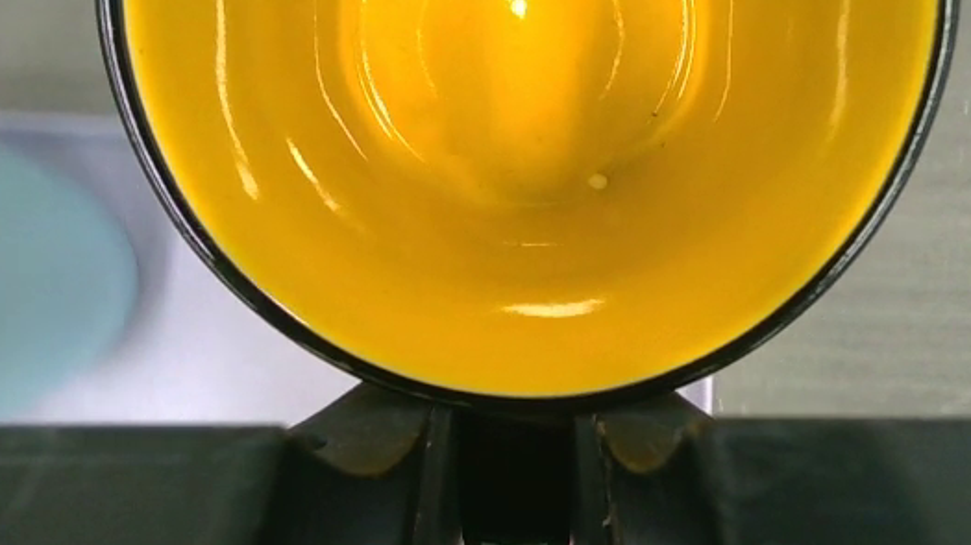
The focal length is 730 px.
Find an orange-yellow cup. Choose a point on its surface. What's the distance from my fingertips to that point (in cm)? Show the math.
Where the fingertips would meet: pixel (517, 309), depth ≈ 14.9 cm
Orange-yellow cup: pixel (528, 80), depth ≈ 12.9 cm
Forward = object depth - fingertip depth = 12.9 - 14.9 = -2.0 cm
Right of the fingertips ≈ 0.2 cm
Down from the fingertips ≈ -4.3 cm
Total distance = sqrt(forward^2 + right^2 + down^2) = sqrt((-2.0)^2 + 0.2^2 + (-4.3)^2) = 4.7 cm
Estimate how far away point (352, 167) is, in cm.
11.5
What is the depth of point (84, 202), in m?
0.24
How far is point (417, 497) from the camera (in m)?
0.07
